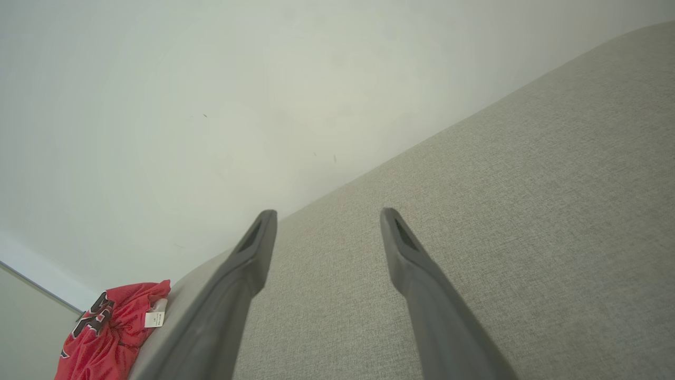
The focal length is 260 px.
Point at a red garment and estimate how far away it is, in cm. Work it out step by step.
Pixel: (108, 335)
Edge pixels: (83, 314), (140, 345)
Span in pixels = sqrt((140 - 83)^2 + (345 - 314)^2) = 65 px
Physical span ≈ 11.0 cm
Depth = focal length * physical span / span in pixels = 260 * 11.0 / 65 = 44.0 cm
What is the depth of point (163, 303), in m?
0.49
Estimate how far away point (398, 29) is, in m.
0.46
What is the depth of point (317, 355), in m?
0.22
